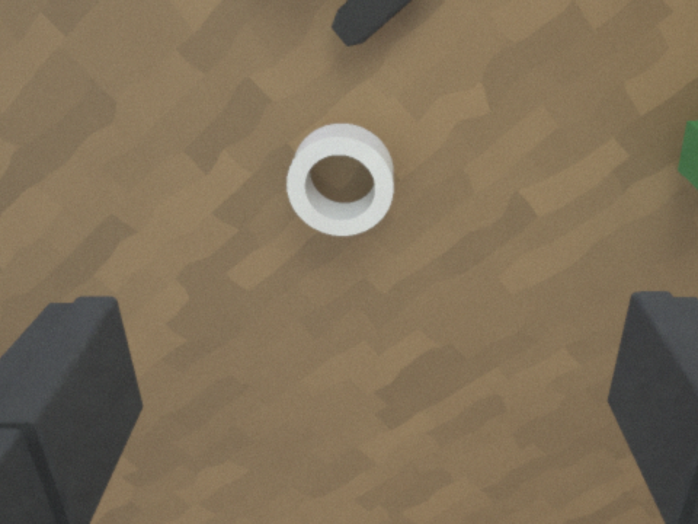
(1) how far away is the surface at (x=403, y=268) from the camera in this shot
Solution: about 12.9 inches
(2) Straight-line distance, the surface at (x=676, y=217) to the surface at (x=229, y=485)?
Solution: about 12.3 inches
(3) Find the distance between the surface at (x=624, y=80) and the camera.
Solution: about 10.8 inches
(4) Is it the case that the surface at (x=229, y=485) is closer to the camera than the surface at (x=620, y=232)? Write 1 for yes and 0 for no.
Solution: 0
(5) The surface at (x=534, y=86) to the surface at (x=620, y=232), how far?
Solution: about 3.5 inches
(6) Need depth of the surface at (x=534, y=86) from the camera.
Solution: about 10.9 inches
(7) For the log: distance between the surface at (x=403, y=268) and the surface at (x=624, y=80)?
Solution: about 5.4 inches
